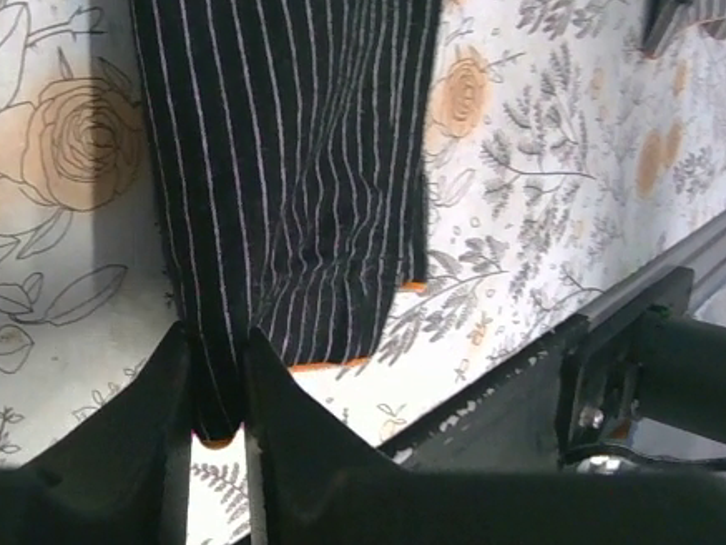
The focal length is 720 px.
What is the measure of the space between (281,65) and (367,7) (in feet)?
0.095

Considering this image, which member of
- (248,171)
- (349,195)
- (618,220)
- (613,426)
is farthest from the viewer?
(613,426)

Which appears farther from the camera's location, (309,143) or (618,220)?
(618,220)

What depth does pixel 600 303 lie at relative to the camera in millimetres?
415

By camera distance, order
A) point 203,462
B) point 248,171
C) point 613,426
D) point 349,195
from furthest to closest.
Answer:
point 613,426
point 203,462
point 349,195
point 248,171

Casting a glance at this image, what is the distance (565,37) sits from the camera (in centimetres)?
30.0

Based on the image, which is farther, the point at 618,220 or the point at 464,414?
the point at 618,220

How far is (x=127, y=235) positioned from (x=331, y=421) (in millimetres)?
70

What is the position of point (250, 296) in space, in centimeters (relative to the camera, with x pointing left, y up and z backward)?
(2.2, -0.5, -13.4)

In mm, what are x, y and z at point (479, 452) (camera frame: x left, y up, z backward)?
(-48, -76, -320)

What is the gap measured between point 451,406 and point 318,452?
0.701ft

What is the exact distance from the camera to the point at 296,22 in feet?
0.444

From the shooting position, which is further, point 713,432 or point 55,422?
point 713,432

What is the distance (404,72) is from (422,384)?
0.442 ft

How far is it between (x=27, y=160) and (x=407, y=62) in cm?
8.7

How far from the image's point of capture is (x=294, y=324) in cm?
14.7

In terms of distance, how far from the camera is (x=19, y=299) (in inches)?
4.94

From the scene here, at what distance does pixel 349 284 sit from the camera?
0.516 ft

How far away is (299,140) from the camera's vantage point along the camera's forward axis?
13.8cm

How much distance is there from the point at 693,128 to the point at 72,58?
0.452 meters

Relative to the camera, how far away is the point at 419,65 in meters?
0.168

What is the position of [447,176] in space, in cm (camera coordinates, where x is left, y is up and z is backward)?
(-2.7, 3.2, -24.8)

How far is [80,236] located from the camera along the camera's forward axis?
0.440ft
